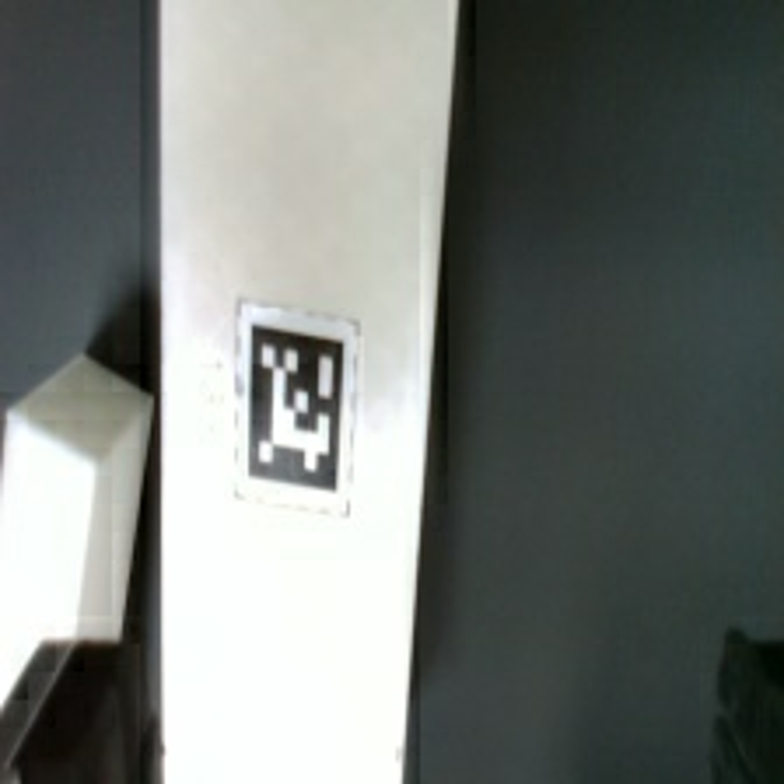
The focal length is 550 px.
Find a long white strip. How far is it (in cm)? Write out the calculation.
Position in the image: (306, 141)
Opposite edges: (166, 392), (425, 392)
Span in pixels = 425 − 166 = 259 px
Real span ≈ 5.7 cm
Distance = focal length × real span ÷ span in pixels = 550 × 5.7 ÷ 259 = 12.1 cm
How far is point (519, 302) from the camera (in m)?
0.15
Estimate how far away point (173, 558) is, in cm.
12.9
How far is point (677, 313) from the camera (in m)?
0.15
